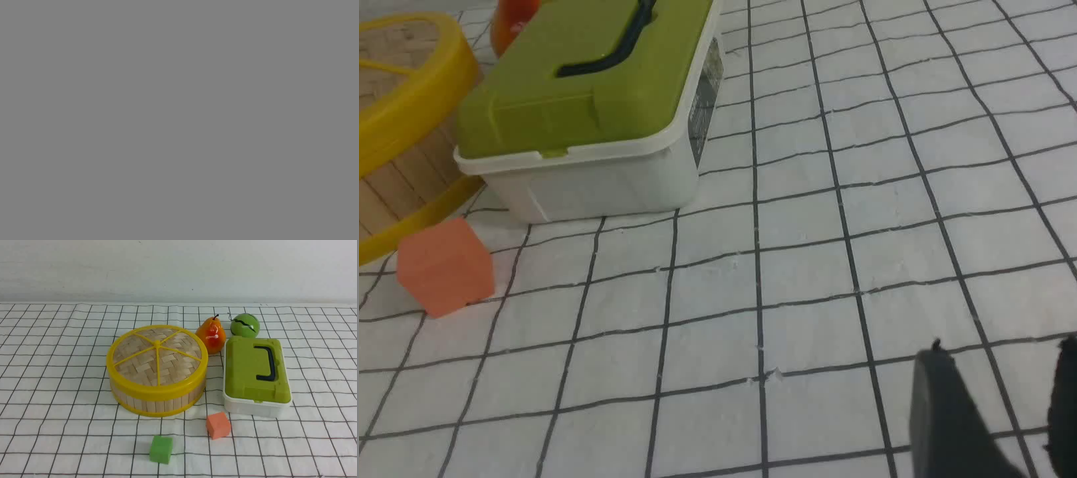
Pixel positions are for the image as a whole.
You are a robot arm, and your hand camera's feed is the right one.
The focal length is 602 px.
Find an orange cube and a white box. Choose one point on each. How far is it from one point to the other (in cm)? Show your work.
Orange cube: pixel (445, 265), depth ≈ 33.2 cm
White box: pixel (595, 179), depth ≈ 35.3 cm
Difference across the image ≈ 9.1 cm
Depth difference = 35.3 - 33.2 = 2.1 cm
Distance = √(difference across the image² + depth difference²) = √(9.1² + 2.1²) = 9.3 cm
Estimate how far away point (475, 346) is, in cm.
34.0
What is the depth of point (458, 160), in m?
0.337
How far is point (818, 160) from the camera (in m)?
0.389
